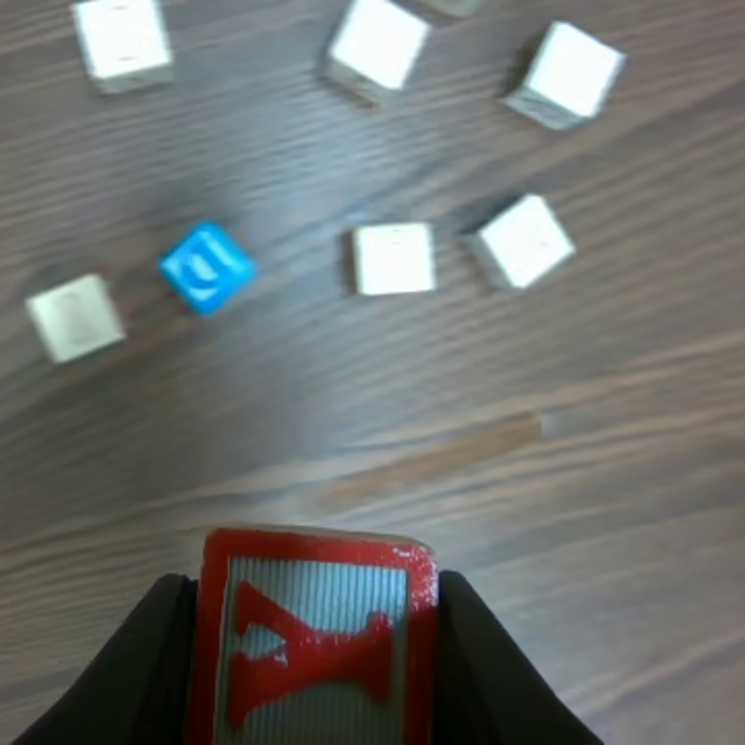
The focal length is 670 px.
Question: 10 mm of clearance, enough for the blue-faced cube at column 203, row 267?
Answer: nope

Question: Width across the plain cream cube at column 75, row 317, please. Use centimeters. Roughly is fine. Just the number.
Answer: 3

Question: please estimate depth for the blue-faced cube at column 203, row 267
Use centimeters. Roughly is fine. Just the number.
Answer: 28

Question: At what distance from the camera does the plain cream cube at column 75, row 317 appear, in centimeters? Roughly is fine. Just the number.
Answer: 28

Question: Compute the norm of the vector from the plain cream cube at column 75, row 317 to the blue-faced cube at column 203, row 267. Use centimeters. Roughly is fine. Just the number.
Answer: 6

